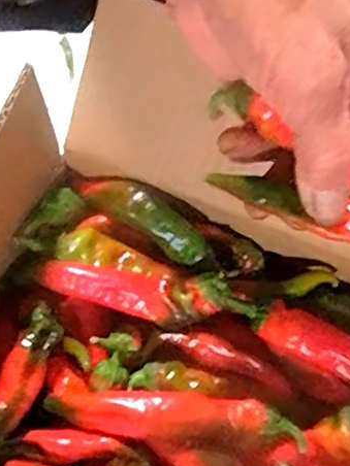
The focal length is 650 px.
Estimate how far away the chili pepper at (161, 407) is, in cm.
32.7
